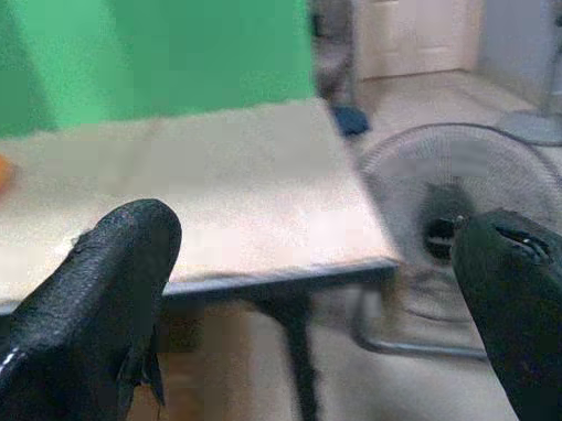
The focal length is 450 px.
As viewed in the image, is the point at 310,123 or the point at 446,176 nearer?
the point at 310,123

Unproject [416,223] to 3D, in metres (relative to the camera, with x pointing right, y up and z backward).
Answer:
(0.281, -0.026, -0.939)

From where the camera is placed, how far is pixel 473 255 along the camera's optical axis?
0.092 meters

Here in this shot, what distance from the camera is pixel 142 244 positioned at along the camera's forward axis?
0.266ft

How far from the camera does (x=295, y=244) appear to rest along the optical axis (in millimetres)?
310

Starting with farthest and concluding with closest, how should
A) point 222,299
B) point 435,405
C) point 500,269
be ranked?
point 435,405
point 222,299
point 500,269

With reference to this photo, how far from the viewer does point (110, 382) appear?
0.224 ft

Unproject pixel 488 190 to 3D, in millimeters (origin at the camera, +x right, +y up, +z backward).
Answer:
(424, 42, -922)

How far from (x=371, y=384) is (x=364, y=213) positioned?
2.509ft

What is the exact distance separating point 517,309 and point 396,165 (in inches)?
35.62

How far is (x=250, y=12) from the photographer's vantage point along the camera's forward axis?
51.7cm

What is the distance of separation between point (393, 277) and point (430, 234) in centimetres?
67.5

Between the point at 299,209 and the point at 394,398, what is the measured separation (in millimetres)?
748

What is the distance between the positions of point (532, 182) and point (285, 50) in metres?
0.586

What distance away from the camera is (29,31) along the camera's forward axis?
1.732ft

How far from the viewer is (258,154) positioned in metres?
0.451

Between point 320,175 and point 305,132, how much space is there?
101 millimetres

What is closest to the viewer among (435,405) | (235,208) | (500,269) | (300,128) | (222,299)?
(500,269)

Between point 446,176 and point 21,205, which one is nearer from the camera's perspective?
point 21,205

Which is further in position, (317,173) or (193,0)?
(193,0)

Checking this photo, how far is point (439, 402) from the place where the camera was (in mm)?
922

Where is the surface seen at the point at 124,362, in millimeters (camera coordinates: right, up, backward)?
(-25, -24, -72)

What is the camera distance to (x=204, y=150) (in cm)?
47.5
